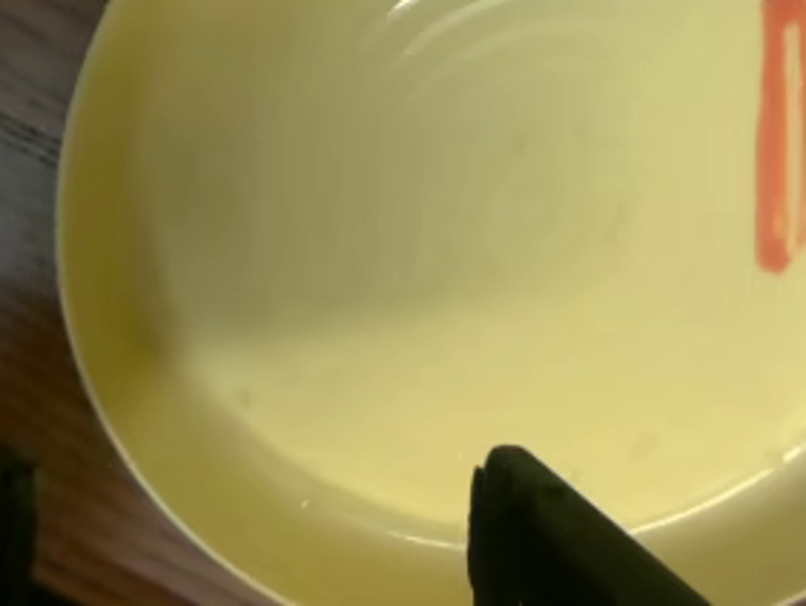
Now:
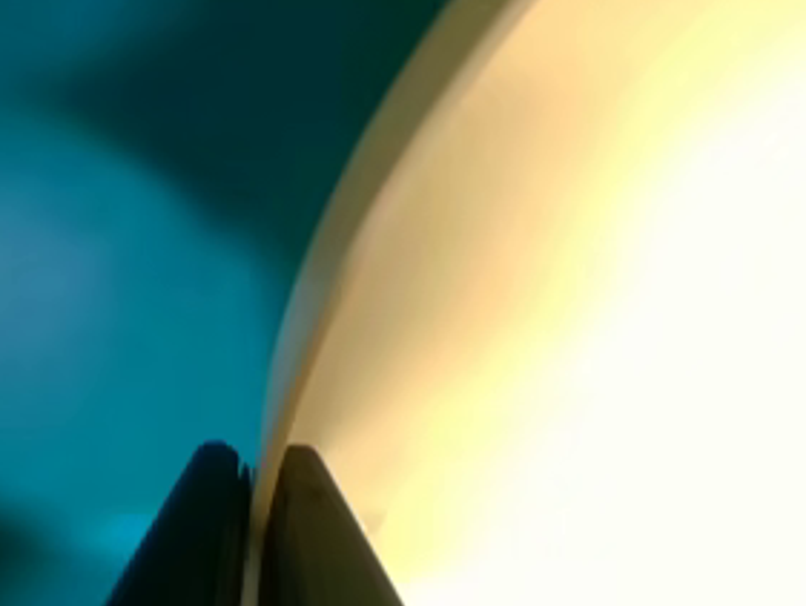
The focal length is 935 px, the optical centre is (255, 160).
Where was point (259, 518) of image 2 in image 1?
on the gripper
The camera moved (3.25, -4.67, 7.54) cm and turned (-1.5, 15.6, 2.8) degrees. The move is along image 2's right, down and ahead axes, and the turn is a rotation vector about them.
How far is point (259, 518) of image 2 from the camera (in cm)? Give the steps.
Match in image 1: it moves with the camera, so can't triangulate
Estimated depth ≈ 8.9 cm
